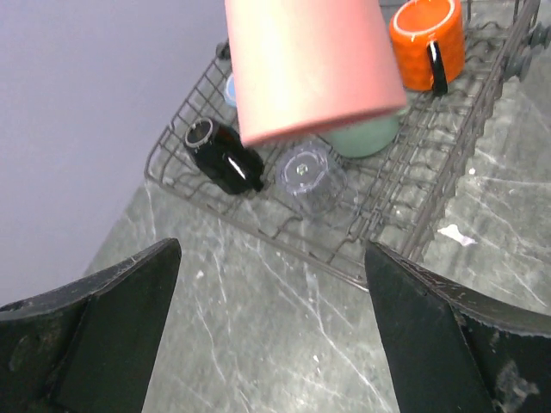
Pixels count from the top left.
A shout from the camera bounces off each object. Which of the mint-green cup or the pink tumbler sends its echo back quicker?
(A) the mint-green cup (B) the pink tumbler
(B) the pink tumbler
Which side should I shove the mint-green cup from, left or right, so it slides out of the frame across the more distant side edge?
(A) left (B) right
(B) right
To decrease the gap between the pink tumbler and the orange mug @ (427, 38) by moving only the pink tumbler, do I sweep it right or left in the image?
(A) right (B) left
(A) right
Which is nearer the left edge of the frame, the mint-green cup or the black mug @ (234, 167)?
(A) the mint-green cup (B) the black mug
(B) the black mug
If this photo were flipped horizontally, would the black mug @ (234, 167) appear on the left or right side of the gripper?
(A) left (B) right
(B) right
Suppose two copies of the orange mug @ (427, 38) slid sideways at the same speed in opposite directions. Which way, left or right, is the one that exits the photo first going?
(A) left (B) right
(B) right
